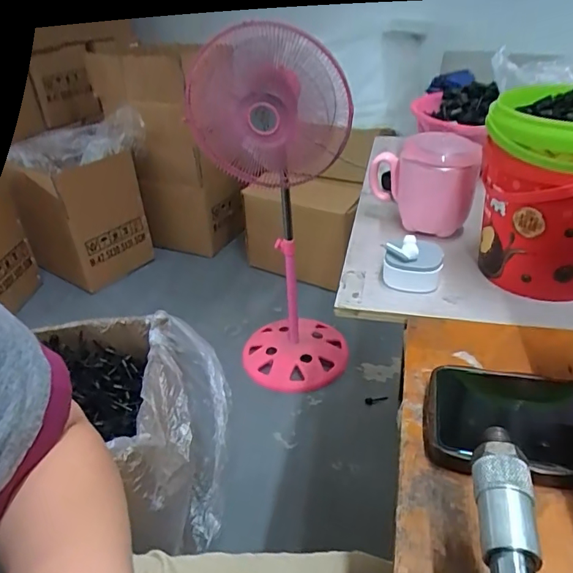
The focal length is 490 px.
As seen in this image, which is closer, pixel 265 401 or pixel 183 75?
pixel 265 401

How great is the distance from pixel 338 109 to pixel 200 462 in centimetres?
73.3

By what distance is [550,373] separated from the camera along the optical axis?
0.347 metres

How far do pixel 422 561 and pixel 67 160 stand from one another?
1927 mm

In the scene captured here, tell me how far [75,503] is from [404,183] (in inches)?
16.96

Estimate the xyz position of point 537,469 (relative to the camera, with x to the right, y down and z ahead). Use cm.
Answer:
(14.2, 10.3, 27.6)

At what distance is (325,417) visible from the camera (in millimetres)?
1256

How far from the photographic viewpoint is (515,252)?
41.5 cm

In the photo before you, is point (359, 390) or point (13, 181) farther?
point (13, 181)

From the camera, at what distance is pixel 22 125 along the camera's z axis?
2054 millimetres

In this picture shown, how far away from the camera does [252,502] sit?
1.156 meters

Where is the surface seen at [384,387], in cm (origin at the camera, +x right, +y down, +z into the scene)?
(26.0, 26.8, 130.5)

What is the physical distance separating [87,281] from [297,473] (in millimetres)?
1062

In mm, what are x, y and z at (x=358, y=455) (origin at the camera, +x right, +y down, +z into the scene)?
(167, 392, 1137)

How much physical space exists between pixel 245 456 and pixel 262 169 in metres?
0.692

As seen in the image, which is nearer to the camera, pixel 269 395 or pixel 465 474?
pixel 465 474

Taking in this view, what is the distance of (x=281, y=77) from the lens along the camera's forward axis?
3.352ft

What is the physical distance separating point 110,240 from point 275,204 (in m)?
0.692

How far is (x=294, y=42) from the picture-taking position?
3.007 ft

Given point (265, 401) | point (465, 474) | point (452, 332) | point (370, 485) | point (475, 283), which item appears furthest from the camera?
point (265, 401)

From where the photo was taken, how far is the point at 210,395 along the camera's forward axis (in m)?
0.874

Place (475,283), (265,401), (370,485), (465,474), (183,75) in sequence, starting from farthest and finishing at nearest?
(183,75) > (265,401) > (370,485) > (475,283) > (465,474)

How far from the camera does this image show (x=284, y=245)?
1242mm
